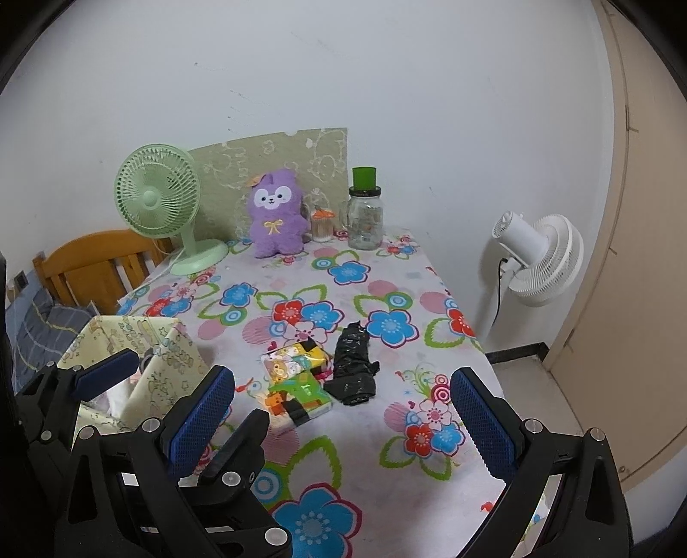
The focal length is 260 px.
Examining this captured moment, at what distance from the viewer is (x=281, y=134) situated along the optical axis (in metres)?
0.563

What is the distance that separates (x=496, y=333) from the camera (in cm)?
100.5

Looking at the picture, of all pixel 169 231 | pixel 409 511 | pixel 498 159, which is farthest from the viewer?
pixel 498 159

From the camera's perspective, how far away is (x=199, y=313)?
433 millimetres

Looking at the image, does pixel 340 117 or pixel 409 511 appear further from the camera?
pixel 340 117

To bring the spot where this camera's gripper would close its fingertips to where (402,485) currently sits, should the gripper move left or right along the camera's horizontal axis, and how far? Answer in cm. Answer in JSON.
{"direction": "right", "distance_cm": 5.6}

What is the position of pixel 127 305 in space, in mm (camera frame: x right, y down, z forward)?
(-490, 26, 462)

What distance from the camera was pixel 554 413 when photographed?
84.3cm

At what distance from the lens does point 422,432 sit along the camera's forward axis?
0.245 meters

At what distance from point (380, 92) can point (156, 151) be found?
528mm

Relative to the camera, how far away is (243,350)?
1.168ft

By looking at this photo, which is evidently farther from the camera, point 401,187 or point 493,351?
point 493,351

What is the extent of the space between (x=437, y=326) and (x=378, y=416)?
0.177 meters

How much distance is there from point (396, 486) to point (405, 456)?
0.114 feet

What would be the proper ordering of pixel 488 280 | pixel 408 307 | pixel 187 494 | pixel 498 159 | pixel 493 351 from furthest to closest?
1. pixel 493 351
2. pixel 488 280
3. pixel 498 159
4. pixel 408 307
5. pixel 187 494

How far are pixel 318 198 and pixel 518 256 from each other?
1.861 ft

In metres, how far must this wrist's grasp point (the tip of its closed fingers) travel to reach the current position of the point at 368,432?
0.166

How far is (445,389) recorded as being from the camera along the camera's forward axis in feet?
0.943

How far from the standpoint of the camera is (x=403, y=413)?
0.267m

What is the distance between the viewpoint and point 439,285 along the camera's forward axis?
1.551ft

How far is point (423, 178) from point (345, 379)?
588mm

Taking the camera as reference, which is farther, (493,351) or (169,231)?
(493,351)

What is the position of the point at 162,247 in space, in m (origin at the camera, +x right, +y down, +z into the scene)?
(-0.543, -0.143, 0.660)

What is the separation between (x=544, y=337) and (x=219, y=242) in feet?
4.843

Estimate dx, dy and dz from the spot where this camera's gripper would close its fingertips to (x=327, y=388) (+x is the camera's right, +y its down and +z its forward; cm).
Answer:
(-1.6, 6.7, 15.1)

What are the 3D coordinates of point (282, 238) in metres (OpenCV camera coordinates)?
(-0.133, -0.125, 0.577)

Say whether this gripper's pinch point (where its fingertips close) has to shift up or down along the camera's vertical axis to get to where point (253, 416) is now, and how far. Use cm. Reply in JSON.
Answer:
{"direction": "down", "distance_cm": 2.0}
